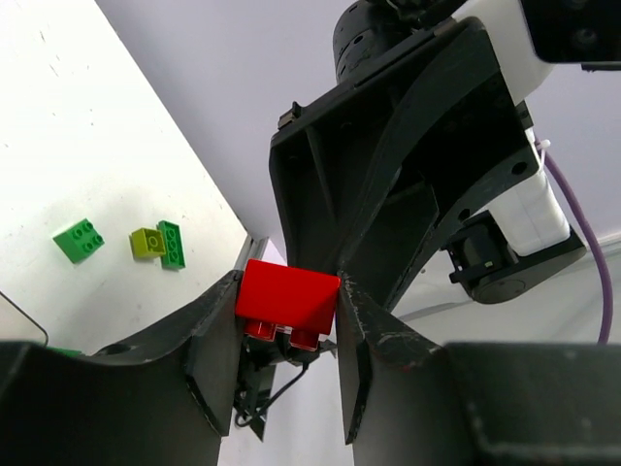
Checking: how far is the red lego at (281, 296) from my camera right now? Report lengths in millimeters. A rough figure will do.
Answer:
123
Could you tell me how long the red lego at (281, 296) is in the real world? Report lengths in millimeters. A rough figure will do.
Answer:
31
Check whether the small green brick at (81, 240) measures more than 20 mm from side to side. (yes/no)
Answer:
Yes
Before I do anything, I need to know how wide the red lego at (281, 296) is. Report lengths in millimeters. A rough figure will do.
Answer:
20
